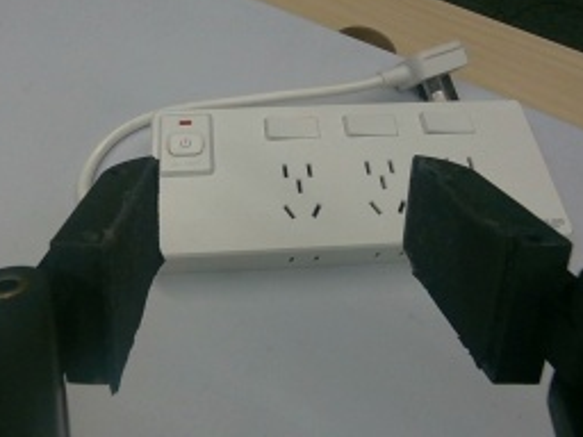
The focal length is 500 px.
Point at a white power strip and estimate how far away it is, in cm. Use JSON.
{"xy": [283, 180], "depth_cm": 25.7}
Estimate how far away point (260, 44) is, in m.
0.34
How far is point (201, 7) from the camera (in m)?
0.35
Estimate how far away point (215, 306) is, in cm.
24.8
